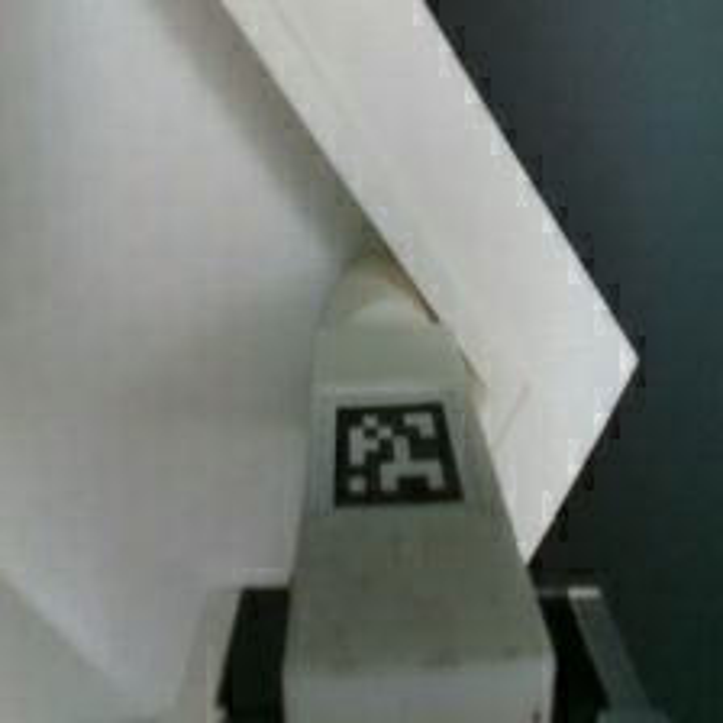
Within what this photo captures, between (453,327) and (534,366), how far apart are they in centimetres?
2.2

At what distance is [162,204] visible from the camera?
14.2 centimetres

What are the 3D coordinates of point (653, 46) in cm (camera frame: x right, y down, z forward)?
(8.0, -4.9, 14.3)

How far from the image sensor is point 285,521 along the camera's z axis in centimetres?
16.3

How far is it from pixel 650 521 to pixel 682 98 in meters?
0.078

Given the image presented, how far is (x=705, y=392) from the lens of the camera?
0.542 feet

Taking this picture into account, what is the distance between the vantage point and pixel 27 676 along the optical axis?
167 millimetres

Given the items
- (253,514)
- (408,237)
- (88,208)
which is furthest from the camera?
(253,514)

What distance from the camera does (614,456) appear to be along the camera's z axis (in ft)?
0.551

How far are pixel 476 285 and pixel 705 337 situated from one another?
3.51 inches

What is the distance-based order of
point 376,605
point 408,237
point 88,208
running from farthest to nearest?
point 88,208 → point 408,237 → point 376,605

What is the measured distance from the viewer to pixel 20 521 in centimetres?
15.7

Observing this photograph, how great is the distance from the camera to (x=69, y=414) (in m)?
0.152

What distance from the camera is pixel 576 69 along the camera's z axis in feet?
0.468

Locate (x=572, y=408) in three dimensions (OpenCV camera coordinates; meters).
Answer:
(0.053, 0.008, 0.131)

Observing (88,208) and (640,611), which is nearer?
(88,208)

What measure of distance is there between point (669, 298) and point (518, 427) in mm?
64

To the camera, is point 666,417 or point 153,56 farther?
point 666,417

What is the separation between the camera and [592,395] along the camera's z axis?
13.1 cm

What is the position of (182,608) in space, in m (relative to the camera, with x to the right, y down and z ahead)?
(-0.060, 0.046, 0.167)

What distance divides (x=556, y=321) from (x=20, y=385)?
0.150 metres

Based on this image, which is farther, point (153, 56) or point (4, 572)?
point (4, 572)

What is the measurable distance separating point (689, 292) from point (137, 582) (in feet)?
0.593
